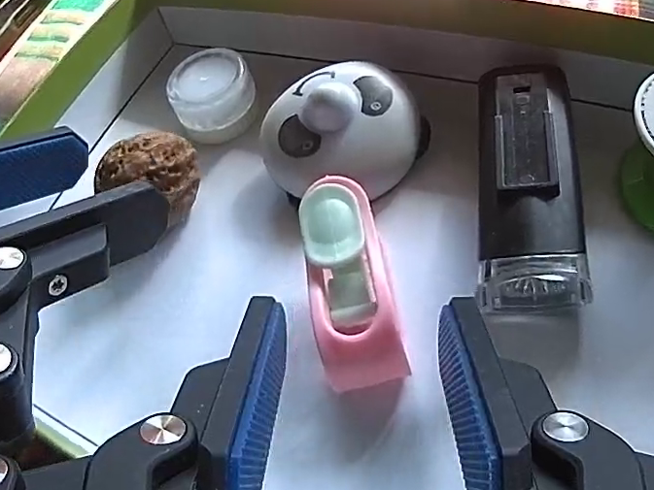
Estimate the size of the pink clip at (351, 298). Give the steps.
Physical size: about 5.1 cm
Edge pixels: (325, 176), (370, 386)
Size in the image = sqrt((370 - 325)^2 + (386 - 176)^2) = 215 px
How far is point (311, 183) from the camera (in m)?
0.16
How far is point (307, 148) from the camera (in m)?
0.16
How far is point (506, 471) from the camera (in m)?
0.07
